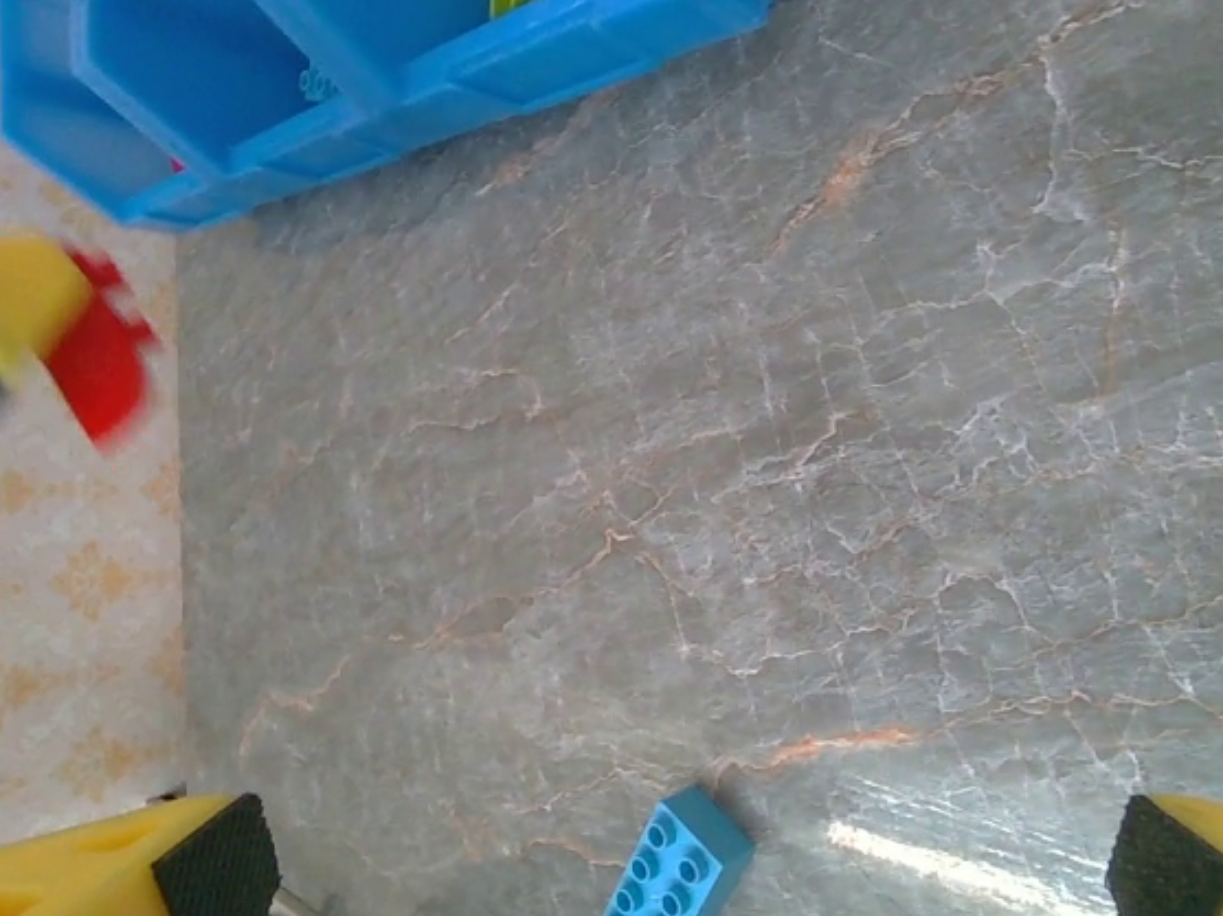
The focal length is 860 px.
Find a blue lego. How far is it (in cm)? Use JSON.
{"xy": [690, 857], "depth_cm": 28.0}
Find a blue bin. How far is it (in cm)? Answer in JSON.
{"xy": [124, 84], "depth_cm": 37.6}
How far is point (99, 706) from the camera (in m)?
0.65
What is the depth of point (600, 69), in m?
0.28
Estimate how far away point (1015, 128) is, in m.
0.23
